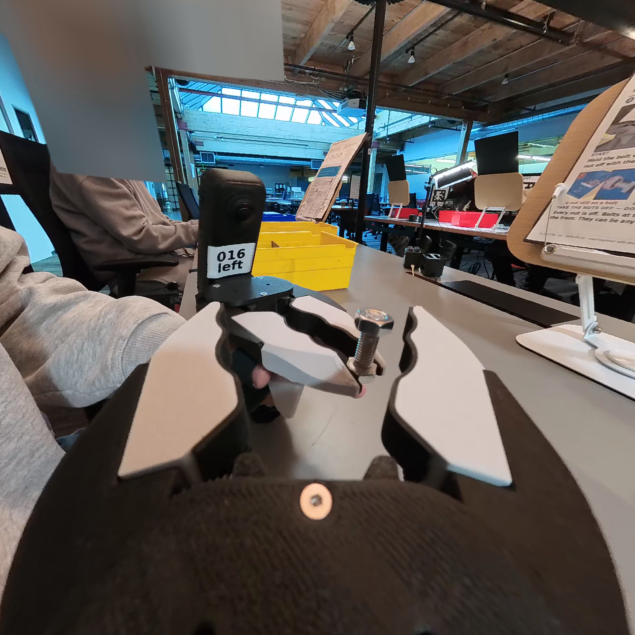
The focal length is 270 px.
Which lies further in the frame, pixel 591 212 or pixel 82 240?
pixel 82 240

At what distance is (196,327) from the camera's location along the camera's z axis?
104mm

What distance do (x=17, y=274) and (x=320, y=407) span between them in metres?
0.32

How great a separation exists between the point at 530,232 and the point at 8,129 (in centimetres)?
521.5

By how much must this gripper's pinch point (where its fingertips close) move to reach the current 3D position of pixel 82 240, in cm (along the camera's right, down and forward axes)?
(-80.2, -25.6, 76.4)

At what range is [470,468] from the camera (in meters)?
0.06

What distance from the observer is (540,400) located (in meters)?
0.29

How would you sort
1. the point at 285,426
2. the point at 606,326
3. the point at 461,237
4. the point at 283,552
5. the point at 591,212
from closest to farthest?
the point at 283,552 < the point at 285,426 < the point at 591,212 < the point at 606,326 < the point at 461,237

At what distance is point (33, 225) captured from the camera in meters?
3.23

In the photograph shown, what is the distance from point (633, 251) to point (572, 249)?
0.04 meters

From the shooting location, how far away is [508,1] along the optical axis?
11.127 feet

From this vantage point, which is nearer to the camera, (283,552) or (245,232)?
(283,552)

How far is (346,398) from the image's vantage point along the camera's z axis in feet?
0.92

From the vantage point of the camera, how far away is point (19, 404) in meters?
0.18

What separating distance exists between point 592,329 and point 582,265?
160mm

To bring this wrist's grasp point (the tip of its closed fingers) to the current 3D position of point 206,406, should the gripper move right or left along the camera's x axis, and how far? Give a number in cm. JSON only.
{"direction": "left", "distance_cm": 3.0}

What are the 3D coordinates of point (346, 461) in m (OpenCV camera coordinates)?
(0.023, 0.116, 0.215)

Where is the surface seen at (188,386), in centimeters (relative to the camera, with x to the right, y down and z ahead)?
(-3.8, 2.0, 7.9)

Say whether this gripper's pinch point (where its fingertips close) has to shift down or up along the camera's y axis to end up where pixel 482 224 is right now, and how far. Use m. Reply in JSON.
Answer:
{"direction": "up", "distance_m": 0.738}

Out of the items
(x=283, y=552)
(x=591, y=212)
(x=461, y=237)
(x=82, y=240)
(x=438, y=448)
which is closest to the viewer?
(x=283, y=552)

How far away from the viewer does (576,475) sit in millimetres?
207

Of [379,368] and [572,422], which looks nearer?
[379,368]

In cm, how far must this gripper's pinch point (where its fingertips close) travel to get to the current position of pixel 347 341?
3.2

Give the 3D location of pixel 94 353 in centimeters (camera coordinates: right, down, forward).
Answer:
(-20.7, 3.3, 24.7)

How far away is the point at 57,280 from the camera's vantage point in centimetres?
28.4

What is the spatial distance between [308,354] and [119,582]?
0.340ft

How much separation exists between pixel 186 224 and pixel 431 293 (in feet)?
3.14
